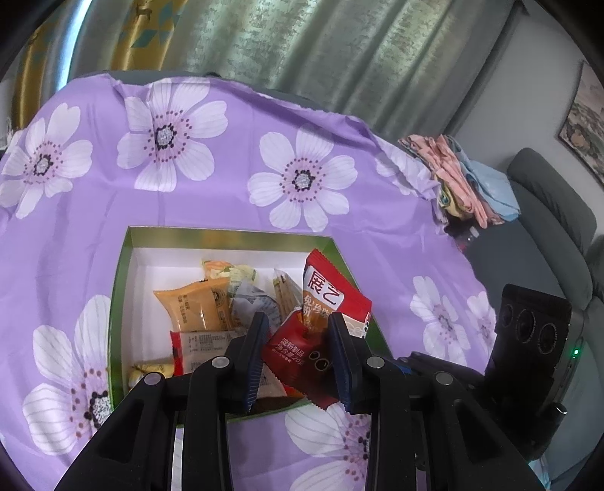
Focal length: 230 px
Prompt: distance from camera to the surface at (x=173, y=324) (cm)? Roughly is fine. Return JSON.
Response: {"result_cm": 19}

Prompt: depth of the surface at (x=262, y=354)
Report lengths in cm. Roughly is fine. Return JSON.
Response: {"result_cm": 10}

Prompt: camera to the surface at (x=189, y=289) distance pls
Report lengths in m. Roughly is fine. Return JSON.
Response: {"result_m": 0.20}

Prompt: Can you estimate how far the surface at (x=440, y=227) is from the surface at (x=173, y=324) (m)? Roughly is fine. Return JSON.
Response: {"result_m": 0.80}

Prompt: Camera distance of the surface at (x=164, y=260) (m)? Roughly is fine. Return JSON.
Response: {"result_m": 0.25}

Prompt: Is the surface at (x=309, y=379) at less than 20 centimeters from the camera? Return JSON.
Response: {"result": true}

